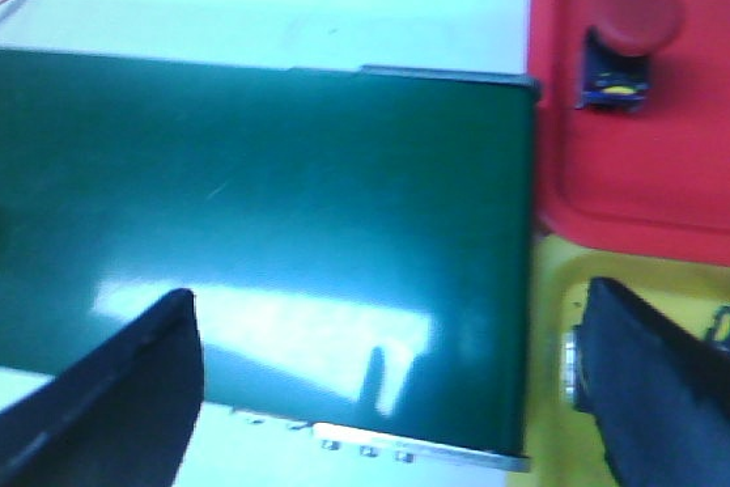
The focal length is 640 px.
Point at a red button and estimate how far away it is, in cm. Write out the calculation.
Location: (637, 12)
Edges: (593, 15), (683, 15)
Span in the image = 683 - 593 = 90 px
Actual span ≈ 3.7 cm
Distance from the camera = focal length · actual span / span in the image = 640 · 3.7 / 90 = 26.3 cm
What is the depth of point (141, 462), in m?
0.089
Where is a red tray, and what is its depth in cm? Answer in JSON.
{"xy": [699, 176], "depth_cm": 32.8}
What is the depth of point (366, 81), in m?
0.288
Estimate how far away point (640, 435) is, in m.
0.093
